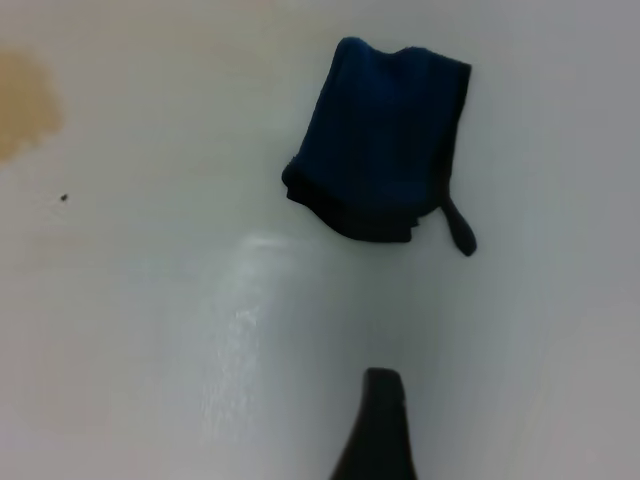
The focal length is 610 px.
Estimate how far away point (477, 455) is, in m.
0.40
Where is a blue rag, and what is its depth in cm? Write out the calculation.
Location: (382, 141)
Edge pixels: (375, 241), (402, 49)
Size in pixels = √((402 - 375)² + (241 - 49)²) = 194 px
True size ≈ 13.3 cm
Depth = focal length · true size / size in pixels = 610 · 13.3 / 194 = 41.8 cm
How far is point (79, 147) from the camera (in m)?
0.39
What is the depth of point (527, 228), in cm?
41.4
